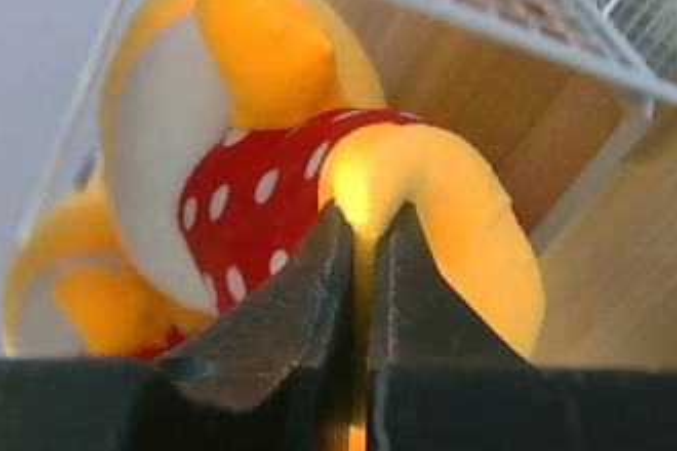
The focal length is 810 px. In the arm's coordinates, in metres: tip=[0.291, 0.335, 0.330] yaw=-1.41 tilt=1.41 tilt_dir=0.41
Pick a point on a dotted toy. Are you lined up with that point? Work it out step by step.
Dotted toy: at (265, 199)
Going straight down, the gripper lands at: (510, 248)
Offset right in the image ≈ -0.025 m
Offset up in the image ≈ 0.008 m
Image right, in the arm's axes = (cos(yaw), sin(yaw)) = (cos(-1.41), sin(-1.41)) = (0.160, -0.987)
Image up, in the arm's axes = (-sin(yaw), cos(yaw)) = (0.987, 0.160)
Move = offset right × image right + offset up × image up = -0.025 × (0.160, -0.987) + 0.008 × (0.987, 0.160) = (0.004, 0.026) m
Target = tip + move = (0.291, 0.335) + (0.004, 0.026) = (0.295, 0.361) m
Length of the move = √(0.004² + 0.026²) = 0.026 m
Lined up (within 0.02 m)? 0.026 ≥ 0.02, so no
